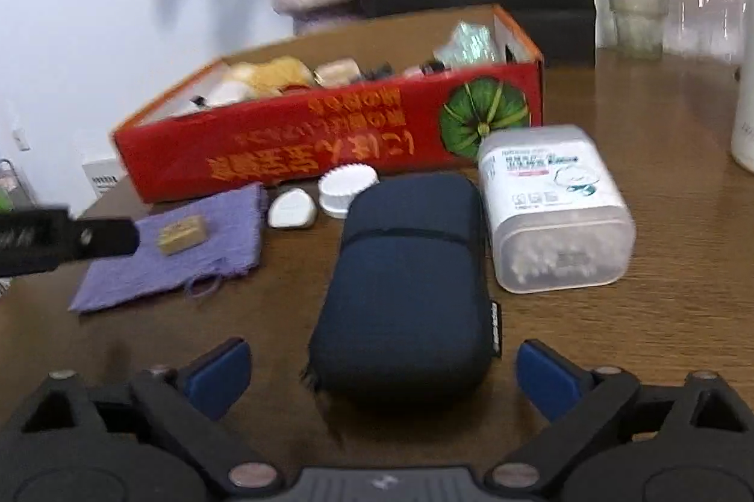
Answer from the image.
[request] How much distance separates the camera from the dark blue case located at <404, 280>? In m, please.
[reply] around 0.168 m
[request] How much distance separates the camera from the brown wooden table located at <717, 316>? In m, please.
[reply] around 0.155 m
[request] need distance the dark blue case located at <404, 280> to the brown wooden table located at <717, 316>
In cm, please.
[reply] around 14.0 cm
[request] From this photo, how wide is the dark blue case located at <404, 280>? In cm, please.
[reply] around 6.4 cm
